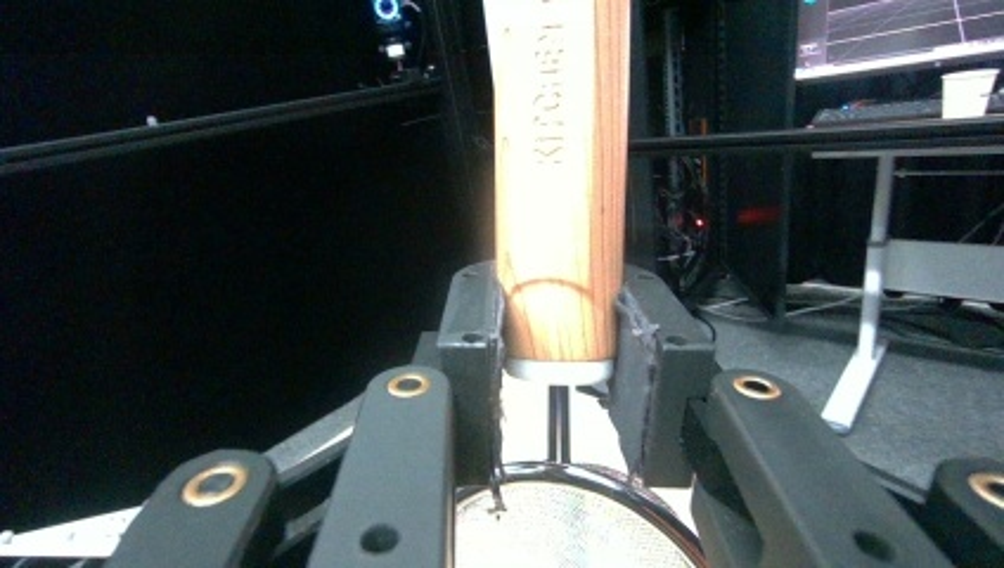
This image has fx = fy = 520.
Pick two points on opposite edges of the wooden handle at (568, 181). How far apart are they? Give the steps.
Real size ≈ 2.4 cm
Edge pixels: (496, 181), (623, 181)
Size in the image = 623 − 496 = 127 px
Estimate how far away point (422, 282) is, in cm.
163.0
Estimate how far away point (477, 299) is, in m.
0.092
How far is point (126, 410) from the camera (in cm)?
108.4
